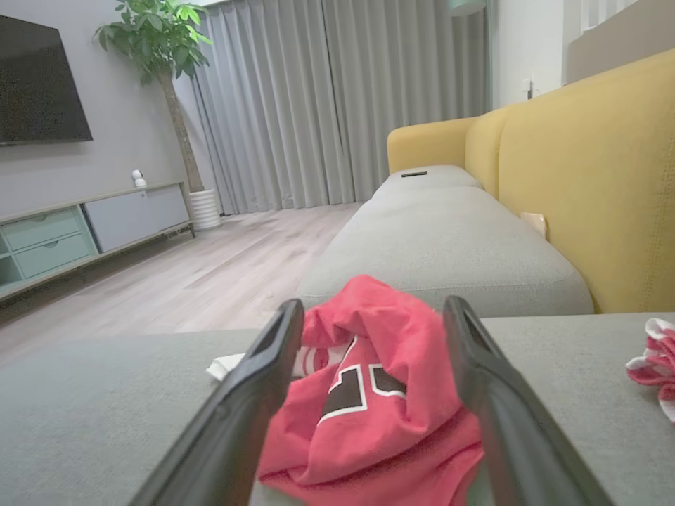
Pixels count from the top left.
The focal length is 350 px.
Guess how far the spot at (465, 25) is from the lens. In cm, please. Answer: Looks like 320.3 cm.
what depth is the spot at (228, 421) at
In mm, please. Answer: It's about 69 mm away.
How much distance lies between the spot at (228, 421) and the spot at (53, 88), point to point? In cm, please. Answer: Roughly 312.2 cm.
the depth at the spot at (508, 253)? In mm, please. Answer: Estimated at 658 mm.
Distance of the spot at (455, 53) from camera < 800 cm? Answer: Yep.
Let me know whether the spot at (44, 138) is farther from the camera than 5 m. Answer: Nope.
